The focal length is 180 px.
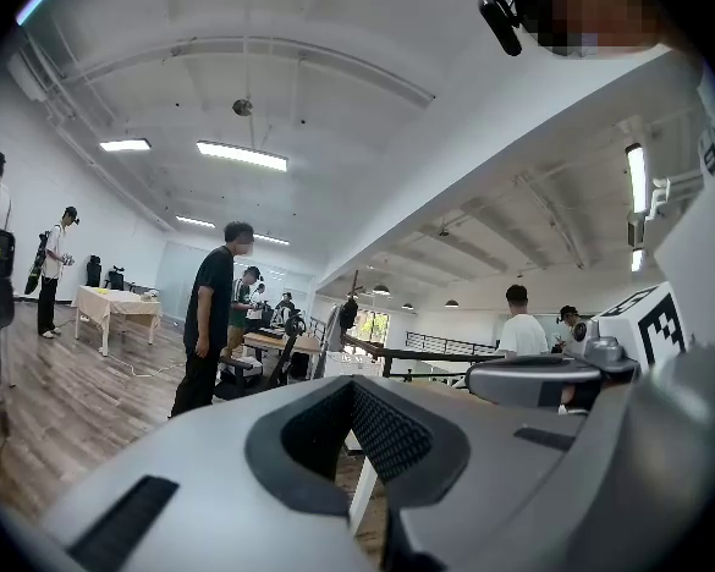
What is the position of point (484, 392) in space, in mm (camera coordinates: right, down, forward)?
(99, 82, 115)

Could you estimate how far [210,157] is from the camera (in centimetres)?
253.4

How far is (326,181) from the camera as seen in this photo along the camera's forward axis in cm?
329.6

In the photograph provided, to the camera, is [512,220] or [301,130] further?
[512,220]

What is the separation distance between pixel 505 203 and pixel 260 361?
436.9 centimetres

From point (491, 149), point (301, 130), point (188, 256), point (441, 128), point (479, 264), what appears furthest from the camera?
point (479, 264)

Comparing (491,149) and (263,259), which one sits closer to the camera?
(491,149)

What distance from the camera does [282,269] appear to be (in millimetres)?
5681

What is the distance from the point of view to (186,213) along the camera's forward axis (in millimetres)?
4665

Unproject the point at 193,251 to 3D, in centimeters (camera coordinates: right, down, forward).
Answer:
(-502.9, -109.5, 446.9)

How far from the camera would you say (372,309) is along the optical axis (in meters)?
6.59

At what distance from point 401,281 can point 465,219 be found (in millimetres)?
4084

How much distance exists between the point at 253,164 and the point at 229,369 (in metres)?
3.56

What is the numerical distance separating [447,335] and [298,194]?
709.1 centimetres

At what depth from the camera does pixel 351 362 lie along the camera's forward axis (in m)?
1.10

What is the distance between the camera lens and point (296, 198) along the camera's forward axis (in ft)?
13.07

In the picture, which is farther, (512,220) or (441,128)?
(512,220)

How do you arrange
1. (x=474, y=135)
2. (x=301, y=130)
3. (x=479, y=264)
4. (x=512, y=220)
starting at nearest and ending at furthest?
(x=474, y=135)
(x=301, y=130)
(x=512, y=220)
(x=479, y=264)

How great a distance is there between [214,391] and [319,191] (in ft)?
12.57

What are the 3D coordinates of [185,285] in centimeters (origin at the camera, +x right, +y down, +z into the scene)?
(-514.5, -3.1, 426.5)

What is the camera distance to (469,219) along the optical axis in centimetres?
352.1

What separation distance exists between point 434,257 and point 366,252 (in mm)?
4059

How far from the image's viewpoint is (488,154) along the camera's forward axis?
798 mm
